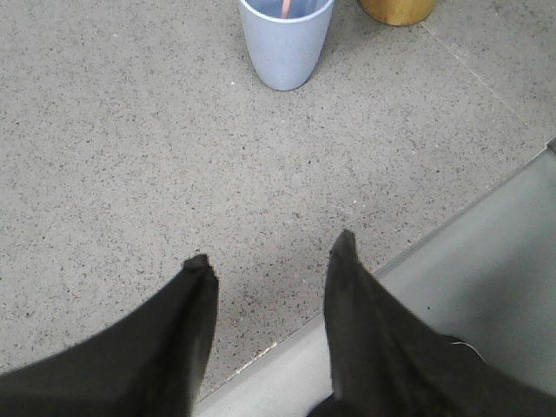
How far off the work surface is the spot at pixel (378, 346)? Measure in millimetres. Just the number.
257
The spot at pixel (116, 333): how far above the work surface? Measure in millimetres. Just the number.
267
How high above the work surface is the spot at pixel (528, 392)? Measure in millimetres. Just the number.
276
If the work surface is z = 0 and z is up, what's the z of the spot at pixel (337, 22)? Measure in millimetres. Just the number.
0
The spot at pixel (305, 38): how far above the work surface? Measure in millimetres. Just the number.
85
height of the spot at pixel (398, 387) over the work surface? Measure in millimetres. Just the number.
265
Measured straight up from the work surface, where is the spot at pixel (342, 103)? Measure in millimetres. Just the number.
0
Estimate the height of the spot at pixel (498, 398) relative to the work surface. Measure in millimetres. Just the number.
279
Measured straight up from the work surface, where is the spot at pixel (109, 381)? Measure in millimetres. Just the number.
280
